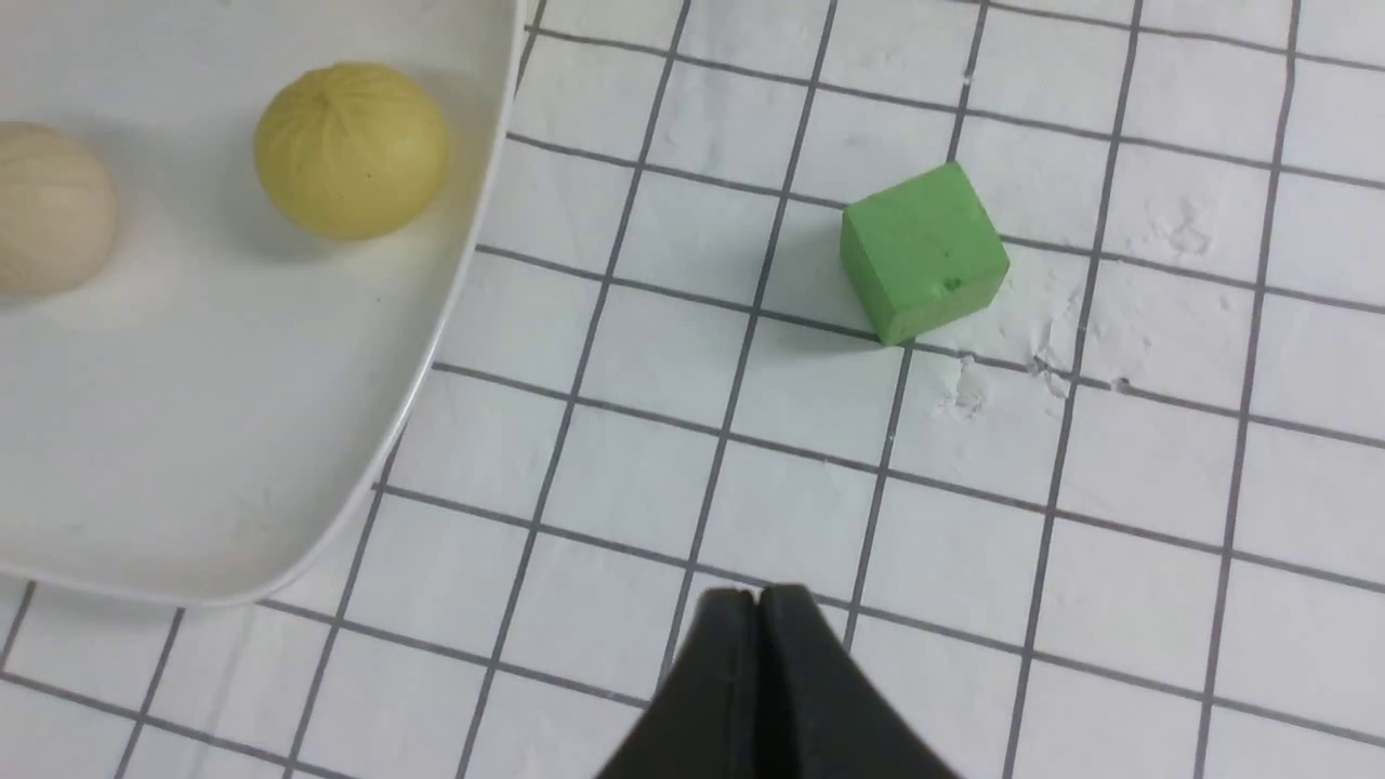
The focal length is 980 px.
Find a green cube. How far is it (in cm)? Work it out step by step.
Location: (925, 261)
Edges: (853, 283), (991, 224)
Span in the image = sqrt((991 - 853)**2 + (283 - 224)**2) = 150 px
Real span ~ 4.2 cm
Distance from the camera = focal length * real span / span in the image = 980 * 4.2 / 150 = 27.4 cm
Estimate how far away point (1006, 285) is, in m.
0.30
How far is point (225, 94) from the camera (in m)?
0.33
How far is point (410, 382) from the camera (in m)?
0.29
